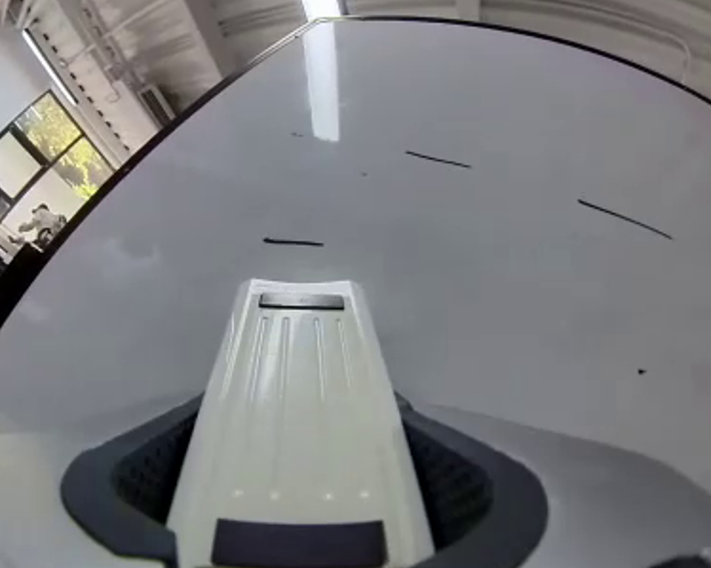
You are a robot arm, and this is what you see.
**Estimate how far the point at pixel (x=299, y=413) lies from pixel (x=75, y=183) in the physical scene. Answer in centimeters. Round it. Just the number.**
490

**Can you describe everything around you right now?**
A large, glossy pale grey surface fills most of my view, with a few short black lines and small dark specks on it. A white ribbed piece with dark parts on either side reaches up from the bottom of the view. Beyond the surface's edge I can see a light-coloured ceiling, strip lights and a window with greenery outside.

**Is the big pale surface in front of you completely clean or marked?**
Marked with dark strokes

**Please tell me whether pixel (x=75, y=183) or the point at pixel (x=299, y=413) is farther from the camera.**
pixel (x=75, y=183)

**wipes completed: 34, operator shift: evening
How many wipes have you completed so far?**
I have completed 34 wipes so far.

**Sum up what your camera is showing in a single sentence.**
My camera shows a white ribbed piece flanked by dark parts in front of a shiny pale surface with several short black lines on it, inside a bright room.

